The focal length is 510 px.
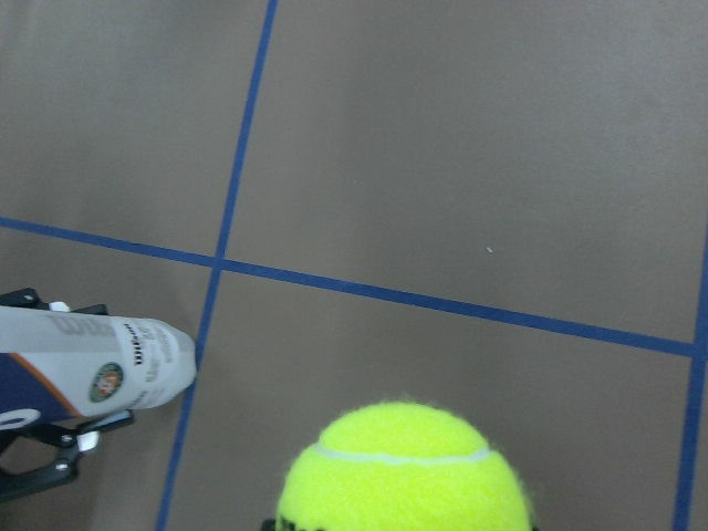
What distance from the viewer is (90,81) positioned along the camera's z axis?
58.2cm

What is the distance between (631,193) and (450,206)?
140mm

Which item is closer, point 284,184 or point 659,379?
point 659,379

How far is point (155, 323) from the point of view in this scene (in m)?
0.44

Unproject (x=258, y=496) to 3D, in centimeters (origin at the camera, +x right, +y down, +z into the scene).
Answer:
(-8.5, 20.7, 45.3)

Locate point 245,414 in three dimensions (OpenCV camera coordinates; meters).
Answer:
(-0.100, 0.138, 0.468)

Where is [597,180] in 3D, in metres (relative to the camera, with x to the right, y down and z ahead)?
(0.195, -0.066, 0.409)

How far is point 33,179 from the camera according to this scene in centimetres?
58.5

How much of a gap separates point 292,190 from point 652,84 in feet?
1.04

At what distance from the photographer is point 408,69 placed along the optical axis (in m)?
0.47

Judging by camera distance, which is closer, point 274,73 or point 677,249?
point 677,249

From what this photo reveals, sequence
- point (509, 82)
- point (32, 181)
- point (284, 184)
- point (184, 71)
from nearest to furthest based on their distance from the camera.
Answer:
point (509, 82), point (284, 184), point (184, 71), point (32, 181)

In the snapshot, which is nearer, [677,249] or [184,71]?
[677,249]

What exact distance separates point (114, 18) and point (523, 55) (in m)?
0.46

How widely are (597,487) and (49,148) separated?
644mm

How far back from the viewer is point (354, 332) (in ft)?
1.47

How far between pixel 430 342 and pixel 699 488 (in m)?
0.21

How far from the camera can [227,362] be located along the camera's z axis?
0.48 m

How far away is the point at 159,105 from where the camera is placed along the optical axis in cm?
54.7

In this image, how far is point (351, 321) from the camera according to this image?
1.480 ft

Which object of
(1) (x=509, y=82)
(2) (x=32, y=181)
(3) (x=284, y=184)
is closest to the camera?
(1) (x=509, y=82)

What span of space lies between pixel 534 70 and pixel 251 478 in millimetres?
436

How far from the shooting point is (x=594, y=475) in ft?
1.25
